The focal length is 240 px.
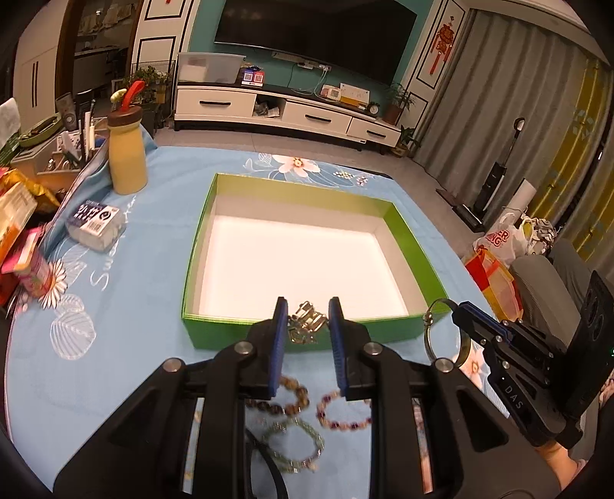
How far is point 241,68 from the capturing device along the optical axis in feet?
4.536

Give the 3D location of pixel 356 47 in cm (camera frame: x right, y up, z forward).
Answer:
(43.5, 172.9, 151.4)

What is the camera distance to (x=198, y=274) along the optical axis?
0.728ft

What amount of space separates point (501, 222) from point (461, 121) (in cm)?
163.3

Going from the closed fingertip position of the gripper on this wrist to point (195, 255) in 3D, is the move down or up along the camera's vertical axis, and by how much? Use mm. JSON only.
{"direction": "up", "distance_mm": 24}

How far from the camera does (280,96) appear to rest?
5.032ft

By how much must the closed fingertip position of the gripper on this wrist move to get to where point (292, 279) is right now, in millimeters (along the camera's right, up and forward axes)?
(-17, -10, 160)

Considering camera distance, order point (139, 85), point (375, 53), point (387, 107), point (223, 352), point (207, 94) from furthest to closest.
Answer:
point (387, 107) → point (375, 53) → point (207, 94) → point (139, 85) → point (223, 352)

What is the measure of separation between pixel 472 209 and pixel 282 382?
2429 millimetres

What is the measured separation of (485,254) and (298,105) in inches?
63.99

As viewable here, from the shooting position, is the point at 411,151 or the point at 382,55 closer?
the point at 382,55

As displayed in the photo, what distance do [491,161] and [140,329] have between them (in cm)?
256.9

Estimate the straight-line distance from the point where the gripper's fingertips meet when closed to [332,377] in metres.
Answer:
0.136

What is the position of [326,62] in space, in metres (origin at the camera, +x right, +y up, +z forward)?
(0.166, 1.556, 1.594)

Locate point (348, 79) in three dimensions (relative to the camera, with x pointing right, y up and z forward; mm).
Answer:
(385, 1533, 1795)

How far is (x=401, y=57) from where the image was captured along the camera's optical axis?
1.685 m

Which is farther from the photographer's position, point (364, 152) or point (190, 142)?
point (364, 152)

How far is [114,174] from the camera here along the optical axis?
10.90 inches

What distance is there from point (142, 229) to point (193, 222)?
0.255 feet

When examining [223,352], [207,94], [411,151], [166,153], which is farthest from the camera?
[411,151]

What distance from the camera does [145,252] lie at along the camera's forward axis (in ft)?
0.818

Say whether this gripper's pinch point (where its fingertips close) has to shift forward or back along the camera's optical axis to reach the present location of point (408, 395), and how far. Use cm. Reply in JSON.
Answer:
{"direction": "back", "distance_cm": 7.7}

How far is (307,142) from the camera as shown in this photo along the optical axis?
188.6cm

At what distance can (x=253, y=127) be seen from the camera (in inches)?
67.14

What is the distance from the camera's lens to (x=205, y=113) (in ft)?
4.712

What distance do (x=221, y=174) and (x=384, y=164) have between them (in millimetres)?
2117

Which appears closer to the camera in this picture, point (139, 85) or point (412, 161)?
point (139, 85)
